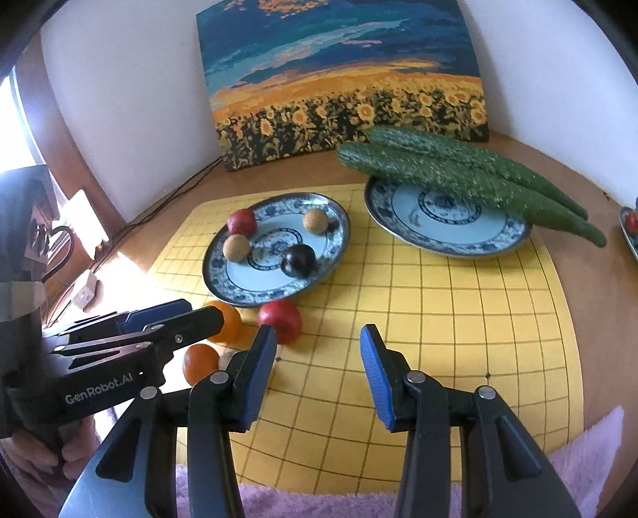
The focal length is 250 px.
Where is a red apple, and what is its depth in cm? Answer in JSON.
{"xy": [280, 319], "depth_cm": 15.2}
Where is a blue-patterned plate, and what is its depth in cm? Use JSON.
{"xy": [223, 289], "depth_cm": 20.5}
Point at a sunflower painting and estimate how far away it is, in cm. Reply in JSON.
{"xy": [343, 80], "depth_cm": 31.2}
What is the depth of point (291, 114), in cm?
35.7
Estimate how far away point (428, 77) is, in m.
0.28
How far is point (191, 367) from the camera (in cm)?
13.9
